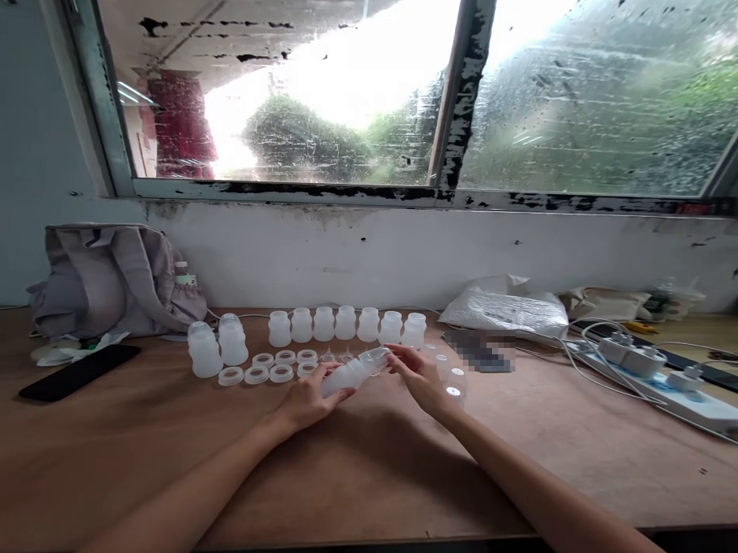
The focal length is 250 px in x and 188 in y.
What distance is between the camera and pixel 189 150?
6.257ft

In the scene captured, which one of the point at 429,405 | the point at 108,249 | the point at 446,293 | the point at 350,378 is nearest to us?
the point at 429,405

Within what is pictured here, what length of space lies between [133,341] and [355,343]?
1.758 feet

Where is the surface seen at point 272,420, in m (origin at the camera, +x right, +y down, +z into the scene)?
(-0.125, 0.248, 0.306)

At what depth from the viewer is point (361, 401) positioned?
0.414 meters

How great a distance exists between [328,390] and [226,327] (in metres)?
0.246

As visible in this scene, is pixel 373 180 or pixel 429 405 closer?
pixel 429 405

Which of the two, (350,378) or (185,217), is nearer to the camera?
(350,378)

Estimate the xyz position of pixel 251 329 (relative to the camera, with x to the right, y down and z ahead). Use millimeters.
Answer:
(-303, 182, 602)

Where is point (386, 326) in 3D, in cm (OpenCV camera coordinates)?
(3.6, 15.1, 58.7)

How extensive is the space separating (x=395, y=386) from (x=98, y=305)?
656mm

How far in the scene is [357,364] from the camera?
0.391 metres

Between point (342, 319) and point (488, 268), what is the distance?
528mm

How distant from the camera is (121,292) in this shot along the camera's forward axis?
1.612ft

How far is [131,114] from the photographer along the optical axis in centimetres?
174.6

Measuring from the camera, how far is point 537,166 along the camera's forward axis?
840 mm

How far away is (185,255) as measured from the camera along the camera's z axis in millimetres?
647

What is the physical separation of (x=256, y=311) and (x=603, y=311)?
1.084 m

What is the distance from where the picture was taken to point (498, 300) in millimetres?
765

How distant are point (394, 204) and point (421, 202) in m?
0.085

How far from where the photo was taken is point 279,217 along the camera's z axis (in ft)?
2.167

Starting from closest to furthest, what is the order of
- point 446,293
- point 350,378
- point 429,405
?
point 429,405 < point 350,378 < point 446,293

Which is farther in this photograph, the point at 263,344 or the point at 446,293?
the point at 446,293
